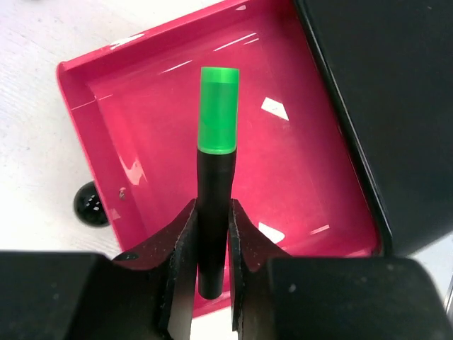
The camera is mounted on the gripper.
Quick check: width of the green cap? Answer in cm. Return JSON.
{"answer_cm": 1.4}
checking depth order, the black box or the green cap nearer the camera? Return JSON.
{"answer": "green cap"}
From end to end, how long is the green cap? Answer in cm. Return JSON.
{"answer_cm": 3.2}
